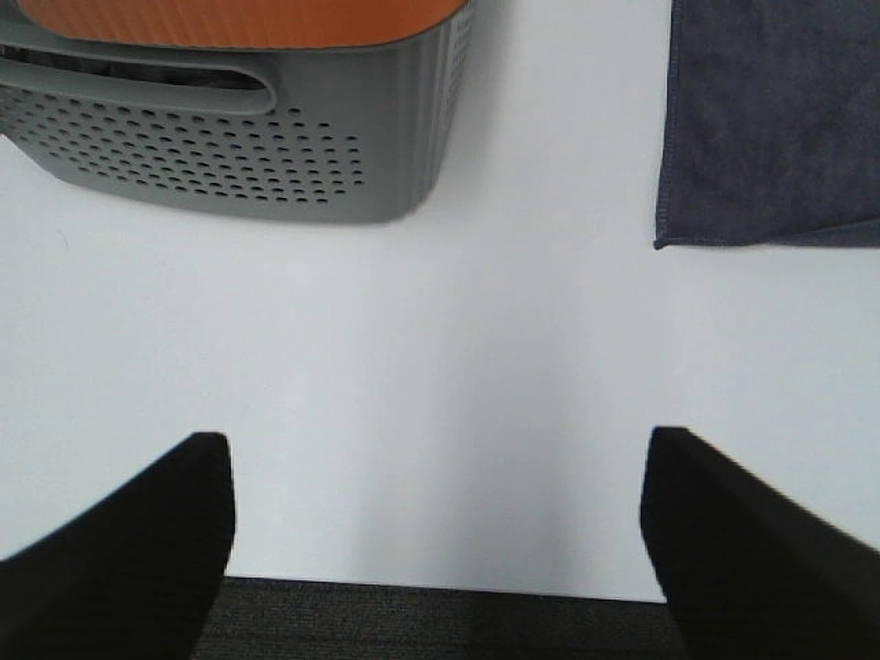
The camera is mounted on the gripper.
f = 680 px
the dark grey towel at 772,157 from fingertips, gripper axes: Right: 204 mm, up: 7 mm, forward: 308 mm
